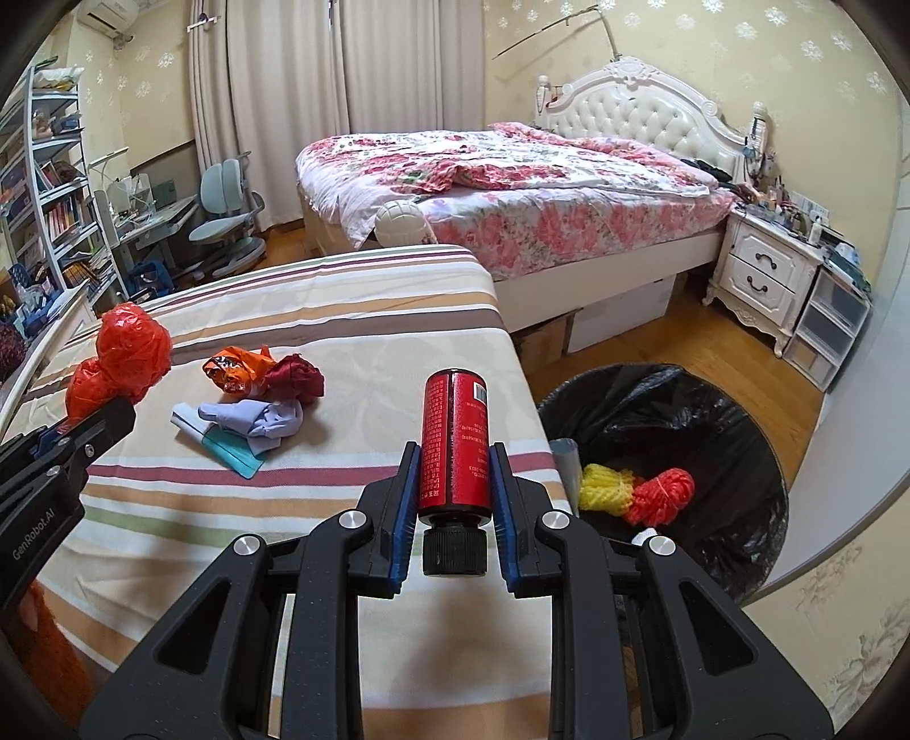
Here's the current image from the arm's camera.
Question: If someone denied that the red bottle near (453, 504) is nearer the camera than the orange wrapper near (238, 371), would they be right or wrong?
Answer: wrong

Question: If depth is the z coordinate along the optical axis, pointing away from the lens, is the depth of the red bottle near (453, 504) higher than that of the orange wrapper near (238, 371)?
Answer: no

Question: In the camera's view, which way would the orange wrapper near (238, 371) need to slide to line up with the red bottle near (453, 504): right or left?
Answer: right

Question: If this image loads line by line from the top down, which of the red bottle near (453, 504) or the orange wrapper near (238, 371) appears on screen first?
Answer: the orange wrapper

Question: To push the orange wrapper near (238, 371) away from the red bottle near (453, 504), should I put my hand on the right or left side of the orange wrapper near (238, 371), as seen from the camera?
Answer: right

